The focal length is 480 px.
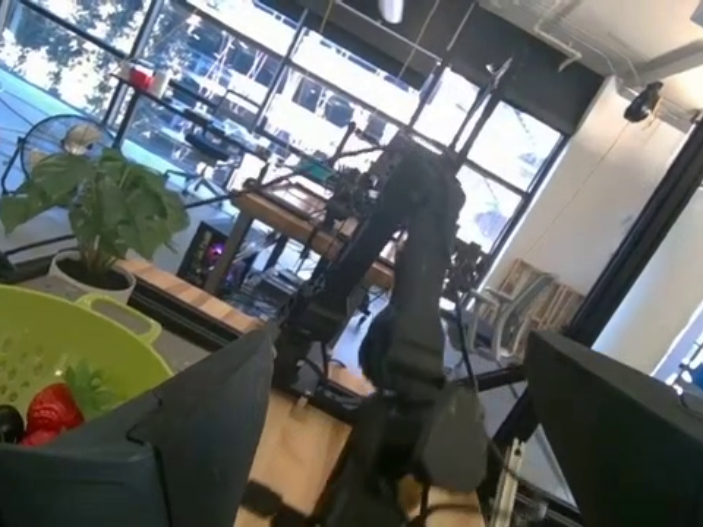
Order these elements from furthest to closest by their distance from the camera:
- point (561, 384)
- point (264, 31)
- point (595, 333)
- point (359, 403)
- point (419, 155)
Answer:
1. point (264, 31)
2. point (359, 403)
3. point (595, 333)
4. point (419, 155)
5. point (561, 384)

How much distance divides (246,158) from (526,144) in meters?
2.294

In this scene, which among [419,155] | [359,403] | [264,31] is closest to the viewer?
[419,155]

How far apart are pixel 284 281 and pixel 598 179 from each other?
102.52 inches

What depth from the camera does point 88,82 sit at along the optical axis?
3.985 metres

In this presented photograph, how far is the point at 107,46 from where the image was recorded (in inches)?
155.33

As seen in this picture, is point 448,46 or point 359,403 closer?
point 359,403

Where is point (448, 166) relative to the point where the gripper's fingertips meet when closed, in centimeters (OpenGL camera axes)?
(9.9, 13.2, -43.6)

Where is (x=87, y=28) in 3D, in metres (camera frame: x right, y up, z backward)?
(-2.158, 1.923, -3.921)

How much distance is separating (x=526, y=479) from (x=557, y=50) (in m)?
3.972

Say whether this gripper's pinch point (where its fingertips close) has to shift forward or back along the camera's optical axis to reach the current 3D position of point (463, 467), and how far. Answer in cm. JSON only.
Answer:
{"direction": "forward", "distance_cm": 24.1}

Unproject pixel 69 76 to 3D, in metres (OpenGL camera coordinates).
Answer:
(-2.337, 1.551, -3.984)

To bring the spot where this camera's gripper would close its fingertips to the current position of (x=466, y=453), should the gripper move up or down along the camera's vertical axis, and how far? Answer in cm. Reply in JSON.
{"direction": "down", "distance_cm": 12.3}

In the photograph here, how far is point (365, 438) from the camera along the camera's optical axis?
15.99 inches

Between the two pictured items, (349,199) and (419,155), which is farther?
(349,199)

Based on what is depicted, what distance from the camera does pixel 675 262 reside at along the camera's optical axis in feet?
11.575

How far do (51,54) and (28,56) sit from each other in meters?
0.200

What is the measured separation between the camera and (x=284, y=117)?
394.5cm

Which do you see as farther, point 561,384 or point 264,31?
point 264,31

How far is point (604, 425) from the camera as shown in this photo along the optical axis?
0.254 feet

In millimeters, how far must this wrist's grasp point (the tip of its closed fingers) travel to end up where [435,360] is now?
342

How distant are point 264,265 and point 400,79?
2051mm

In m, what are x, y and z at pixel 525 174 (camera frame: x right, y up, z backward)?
(1.462, 0.745, -3.947)

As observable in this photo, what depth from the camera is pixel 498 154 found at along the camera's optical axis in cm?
395.7

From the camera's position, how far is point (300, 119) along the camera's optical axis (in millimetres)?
3935

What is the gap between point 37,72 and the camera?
13.078 ft
